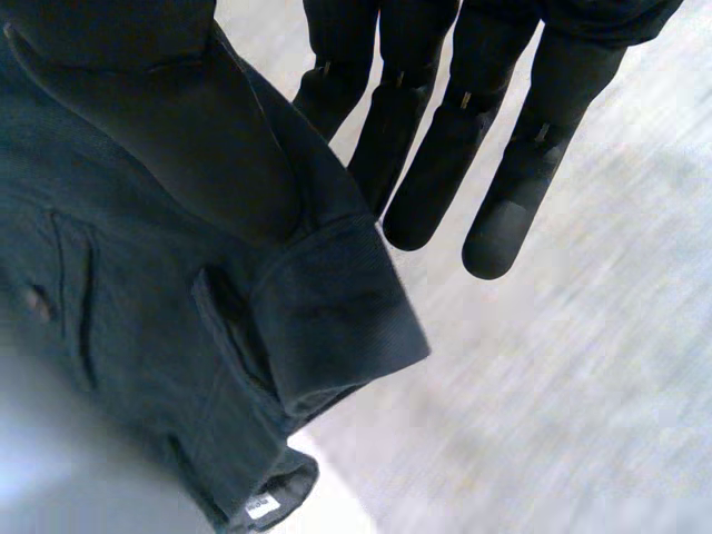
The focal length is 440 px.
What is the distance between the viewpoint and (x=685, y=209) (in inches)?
20.28

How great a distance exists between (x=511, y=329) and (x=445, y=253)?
0.123 meters

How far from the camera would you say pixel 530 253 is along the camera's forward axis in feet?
1.773

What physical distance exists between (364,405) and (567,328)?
0.266m

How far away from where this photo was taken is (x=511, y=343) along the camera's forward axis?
53.3cm

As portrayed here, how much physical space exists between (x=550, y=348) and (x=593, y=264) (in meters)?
0.115

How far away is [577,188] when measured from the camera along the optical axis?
1.772 feet

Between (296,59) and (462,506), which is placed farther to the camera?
(296,59)

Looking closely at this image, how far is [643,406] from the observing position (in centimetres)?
49.7

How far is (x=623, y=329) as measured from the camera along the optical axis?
511mm

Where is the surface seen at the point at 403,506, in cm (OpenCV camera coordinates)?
(6.3, 29.9, 53.4)

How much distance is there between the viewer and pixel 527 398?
0.521 metres

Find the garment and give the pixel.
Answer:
(134, 289)

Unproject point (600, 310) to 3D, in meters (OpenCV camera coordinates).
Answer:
(0.295, 0.057, 0.519)

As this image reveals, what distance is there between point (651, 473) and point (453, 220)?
364mm

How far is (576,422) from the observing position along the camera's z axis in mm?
508
